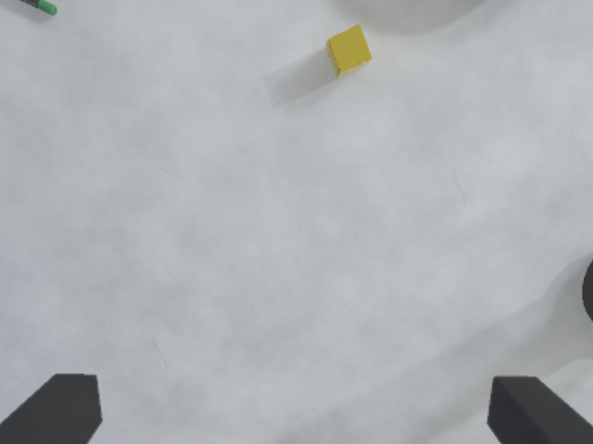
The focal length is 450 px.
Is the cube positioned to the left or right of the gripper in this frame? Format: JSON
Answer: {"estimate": "right"}
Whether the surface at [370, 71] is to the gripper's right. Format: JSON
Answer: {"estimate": true}
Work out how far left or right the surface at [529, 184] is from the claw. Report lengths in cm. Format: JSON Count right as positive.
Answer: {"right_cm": 18.3}
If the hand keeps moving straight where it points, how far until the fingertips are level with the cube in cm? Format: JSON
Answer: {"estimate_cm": 24.9}
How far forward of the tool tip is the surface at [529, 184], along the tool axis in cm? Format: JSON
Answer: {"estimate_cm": 26.6}
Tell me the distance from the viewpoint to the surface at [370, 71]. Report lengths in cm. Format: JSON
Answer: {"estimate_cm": 33.2}
